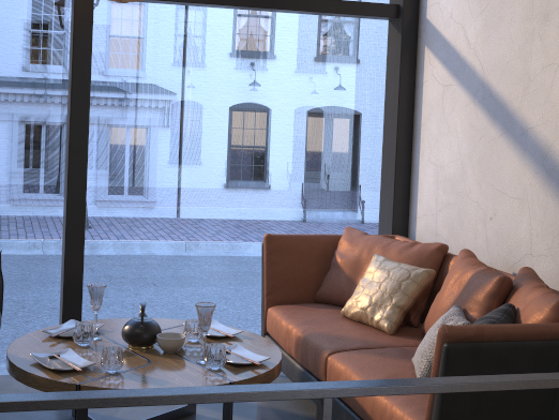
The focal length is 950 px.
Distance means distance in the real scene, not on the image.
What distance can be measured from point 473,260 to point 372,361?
669 millimetres

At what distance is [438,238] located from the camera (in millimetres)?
5080

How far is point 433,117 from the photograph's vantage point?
5.14 meters

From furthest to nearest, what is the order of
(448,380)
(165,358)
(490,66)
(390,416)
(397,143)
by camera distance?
(397,143)
(490,66)
(165,358)
(390,416)
(448,380)

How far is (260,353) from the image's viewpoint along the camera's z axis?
3.91 metres

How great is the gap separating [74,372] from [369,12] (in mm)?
2760

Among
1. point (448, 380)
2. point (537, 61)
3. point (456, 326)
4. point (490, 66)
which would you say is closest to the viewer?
point (448, 380)

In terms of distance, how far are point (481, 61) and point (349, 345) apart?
154 centimetres

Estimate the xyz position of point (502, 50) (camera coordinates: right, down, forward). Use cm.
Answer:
(105, -75, 443)

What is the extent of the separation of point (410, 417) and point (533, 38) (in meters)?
1.81

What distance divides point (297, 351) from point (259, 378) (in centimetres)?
91

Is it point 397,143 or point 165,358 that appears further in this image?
point 397,143

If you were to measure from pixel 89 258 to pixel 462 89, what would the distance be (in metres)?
2.17

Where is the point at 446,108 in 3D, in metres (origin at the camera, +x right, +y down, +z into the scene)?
(0.88, -0.53, 4.99)

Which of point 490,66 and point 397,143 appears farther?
point 397,143

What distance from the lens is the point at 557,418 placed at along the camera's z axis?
3253 millimetres

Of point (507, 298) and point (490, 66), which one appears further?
point (490, 66)

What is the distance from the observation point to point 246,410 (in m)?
4.53

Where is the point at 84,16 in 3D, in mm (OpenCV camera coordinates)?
(-1002, -990, 4797)

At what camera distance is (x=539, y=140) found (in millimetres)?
4139

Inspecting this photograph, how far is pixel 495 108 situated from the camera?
14.8ft

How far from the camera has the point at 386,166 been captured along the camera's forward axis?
217 inches

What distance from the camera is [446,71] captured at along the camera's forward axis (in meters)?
4.99
